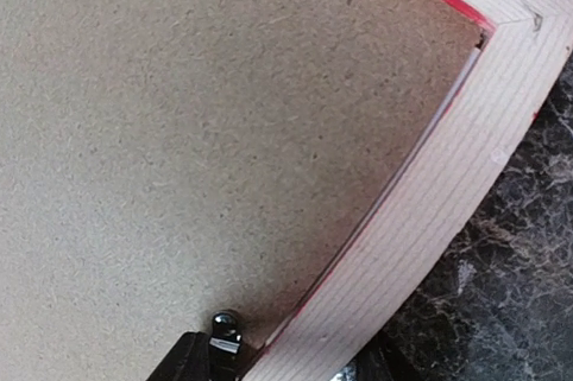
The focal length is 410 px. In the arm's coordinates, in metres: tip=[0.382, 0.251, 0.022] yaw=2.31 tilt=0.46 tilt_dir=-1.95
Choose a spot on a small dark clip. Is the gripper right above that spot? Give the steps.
Small dark clip: pixel (225, 331)
Going straight down, the gripper lands at: (284, 349)
Offset right in the picture ≈ -0.015 m
Offset up in the picture ≈ 0.003 m
Picture right, in the arm's axes = (cos(yaw), sin(yaw)) = (cos(2.31), sin(2.31)) = (-0.674, 0.739)
Picture up, in the arm's axes = (-sin(yaw), cos(yaw)) = (-0.739, -0.674)
Move = offset right * picture right + offset up * picture up = -0.015 * (-0.674, 0.739) + 0.003 * (-0.739, -0.674) = (0.008, -0.013) m
Goal = tip + move = (0.382, 0.251) + (0.008, -0.013) = (0.390, 0.238) m
Length of the move = sqrt(0.008^2 + (-0.013)^2) = 0.015 m
Lined up (within 0.02 m)? 0.015 < 0.02, so yes
